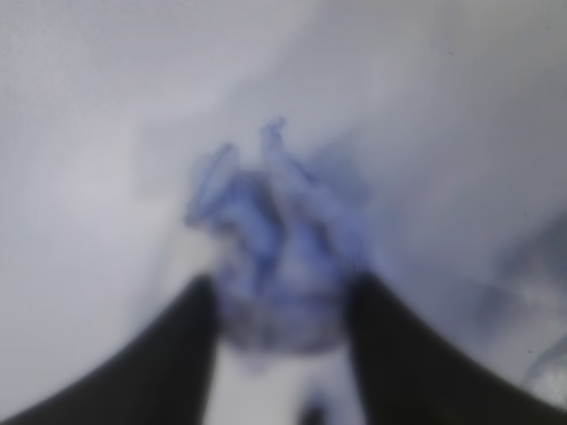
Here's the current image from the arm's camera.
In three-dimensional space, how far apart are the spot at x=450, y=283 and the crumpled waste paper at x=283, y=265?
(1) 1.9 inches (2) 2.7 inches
2
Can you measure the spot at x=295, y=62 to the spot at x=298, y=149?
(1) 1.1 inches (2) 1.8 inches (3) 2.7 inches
1
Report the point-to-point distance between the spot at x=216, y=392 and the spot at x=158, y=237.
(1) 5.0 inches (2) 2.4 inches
2
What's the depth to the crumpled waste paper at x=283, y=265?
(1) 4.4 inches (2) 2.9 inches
1
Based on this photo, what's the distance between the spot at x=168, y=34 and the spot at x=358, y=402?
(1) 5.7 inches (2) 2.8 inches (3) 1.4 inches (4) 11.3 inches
1
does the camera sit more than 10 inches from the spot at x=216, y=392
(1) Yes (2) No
2
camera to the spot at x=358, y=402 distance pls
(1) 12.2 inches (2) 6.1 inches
2
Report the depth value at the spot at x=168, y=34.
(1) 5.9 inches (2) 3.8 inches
1
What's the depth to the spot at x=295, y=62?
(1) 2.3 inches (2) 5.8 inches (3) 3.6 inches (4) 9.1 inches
2
